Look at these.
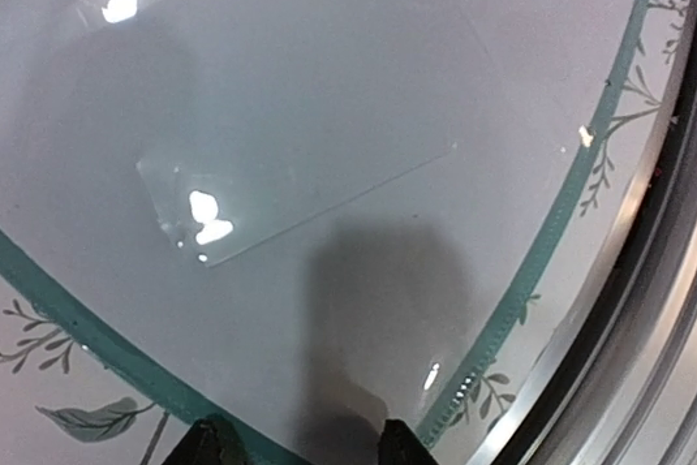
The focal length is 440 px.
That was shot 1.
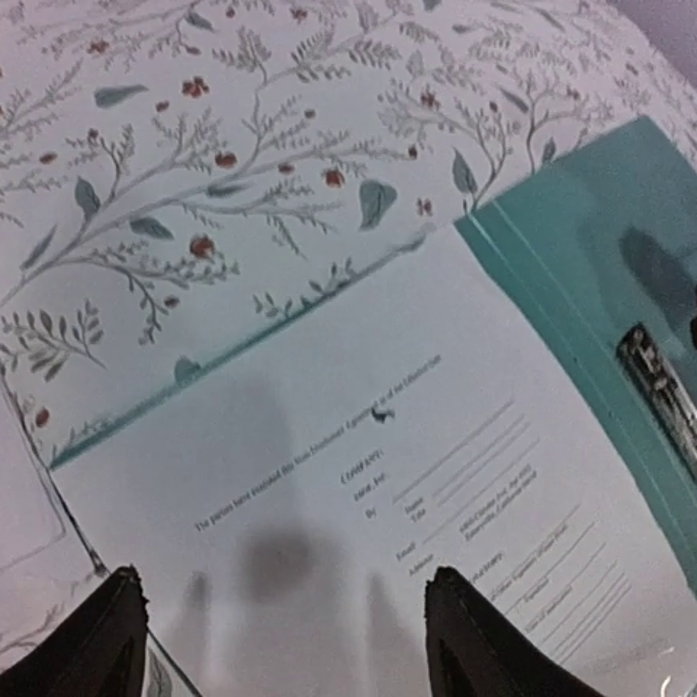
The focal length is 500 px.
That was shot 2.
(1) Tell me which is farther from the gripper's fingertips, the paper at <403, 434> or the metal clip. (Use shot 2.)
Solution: The metal clip.
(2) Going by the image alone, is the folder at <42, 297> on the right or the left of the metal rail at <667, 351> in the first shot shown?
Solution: Left.
